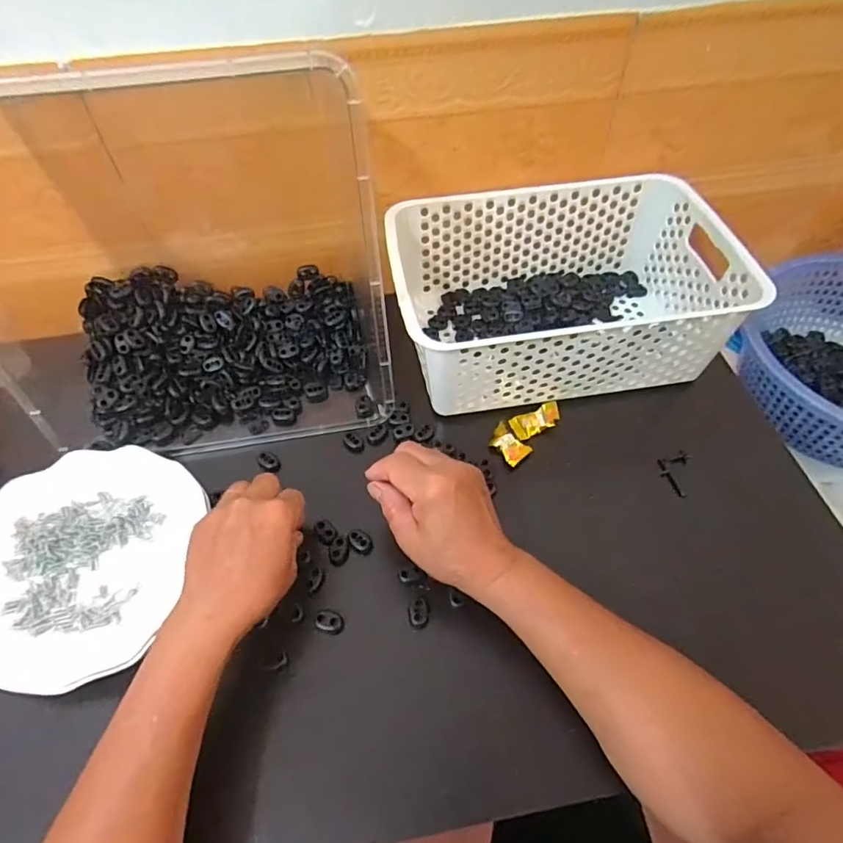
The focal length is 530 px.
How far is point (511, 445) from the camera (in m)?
0.473
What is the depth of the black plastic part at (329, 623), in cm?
39.5
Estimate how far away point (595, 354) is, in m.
0.466
